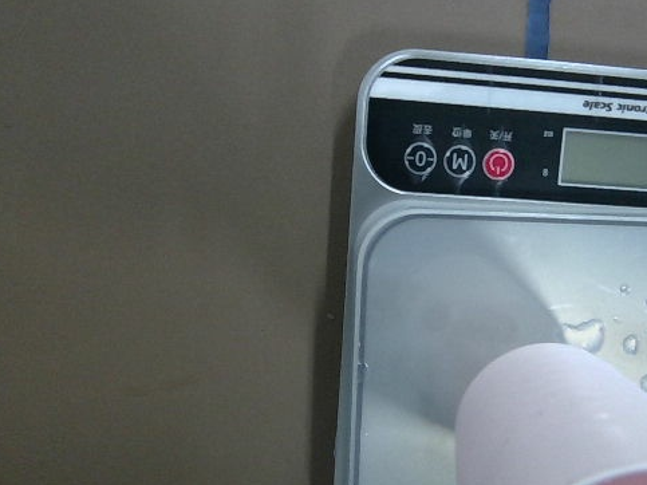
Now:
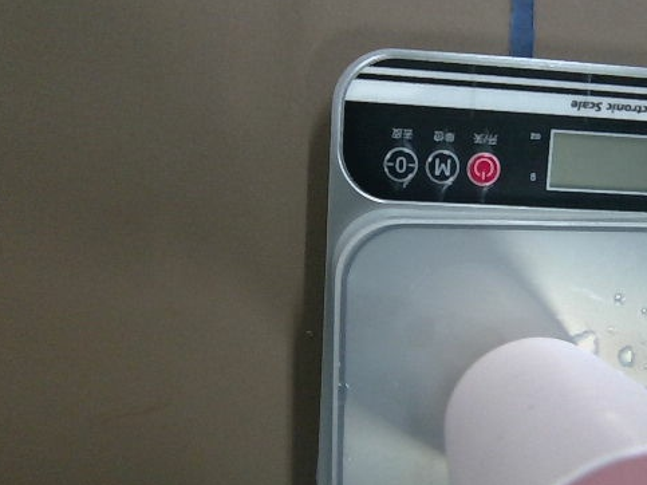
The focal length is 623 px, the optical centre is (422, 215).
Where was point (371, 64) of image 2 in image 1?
[395, 64]
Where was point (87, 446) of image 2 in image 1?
[120, 418]
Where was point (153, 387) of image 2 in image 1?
[183, 364]
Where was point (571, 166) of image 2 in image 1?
[582, 163]
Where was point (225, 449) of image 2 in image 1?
[249, 424]
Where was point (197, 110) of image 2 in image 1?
[230, 104]
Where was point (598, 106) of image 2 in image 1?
[608, 106]
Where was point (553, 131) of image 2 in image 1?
[566, 130]
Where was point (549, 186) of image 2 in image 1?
[561, 182]
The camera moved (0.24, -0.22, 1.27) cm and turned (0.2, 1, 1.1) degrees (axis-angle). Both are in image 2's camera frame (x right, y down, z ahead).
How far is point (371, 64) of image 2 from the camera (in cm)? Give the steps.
In image 1: (395, 64)
Lens distortion: small
Corrected for the turn = (395, 64) rotated by (-0.2, -1, -1.1) degrees = (381, 67)
Disparity in x = 381 - 371 = 10 px
Pixels from centre = 381 - 422 = -41 px
Depth = (focal length * move right - pixels from centre * move ahead) / disparity = (623 * 0.24 - (-41) * 1.27) / 10 = (149.52 - (-52.07)) / 10 = 201.59 / 10 = 20.2 cm
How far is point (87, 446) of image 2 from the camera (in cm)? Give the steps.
In image 1: (120, 418)
Lens distortion: small
Corrected for the turn = (120, 418) rotated by (-0.2, -1, -1.1) degrees = (110, 428)
Disparity in x = 110 - 87 = 23 px
Pixels from centre = 110 - 422 = -312 px
Depth = (focal length * move right - pixels from centre * move ahead) / disparity = (623 * 0.24 - (-312) * 1.27) / 23 = (149.52 - (-396.24)) / 23 = 545.76 / 23 = 23.7 cm
